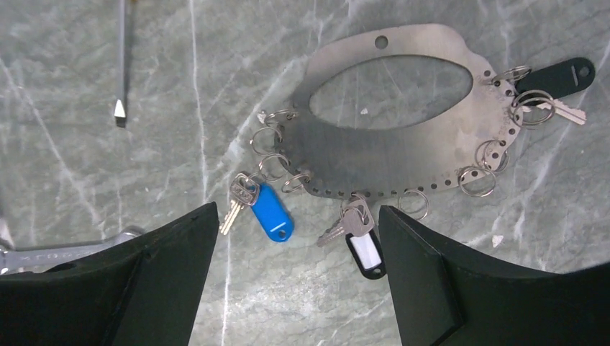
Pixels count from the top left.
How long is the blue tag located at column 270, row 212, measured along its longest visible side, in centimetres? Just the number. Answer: 4.1
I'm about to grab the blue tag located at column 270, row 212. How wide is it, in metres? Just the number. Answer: 0.022
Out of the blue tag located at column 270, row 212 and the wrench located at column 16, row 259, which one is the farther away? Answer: wrench
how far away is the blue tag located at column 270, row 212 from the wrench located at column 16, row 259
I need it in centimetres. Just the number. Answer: 24.3
